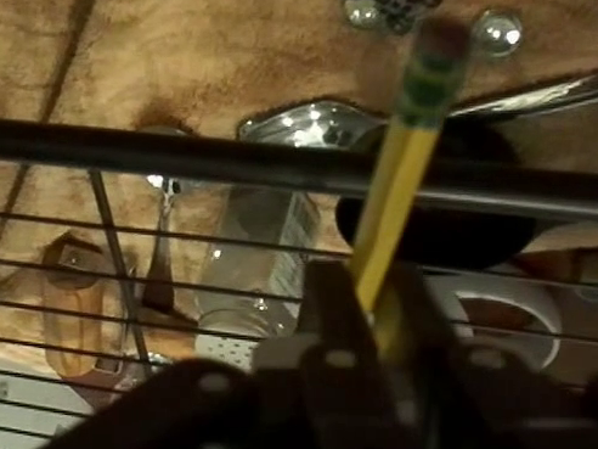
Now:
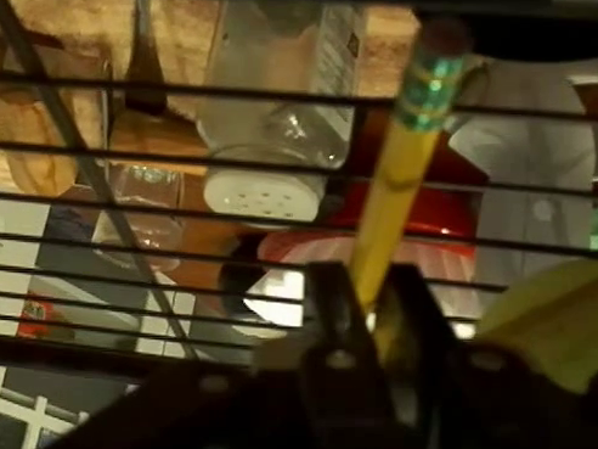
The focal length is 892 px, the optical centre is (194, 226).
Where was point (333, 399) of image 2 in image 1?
on the gripper
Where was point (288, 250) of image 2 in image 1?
hidden
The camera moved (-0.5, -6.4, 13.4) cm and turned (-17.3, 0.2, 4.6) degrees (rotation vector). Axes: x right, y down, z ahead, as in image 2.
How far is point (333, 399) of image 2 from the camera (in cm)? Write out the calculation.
Match in image 1: it moves with the camera, so can't triangulate
Depth by eye: about 11.6 cm
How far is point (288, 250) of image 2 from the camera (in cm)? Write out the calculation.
Match in image 1: hidden, so can't triangulate
Depth by eye: about 46.1 cm
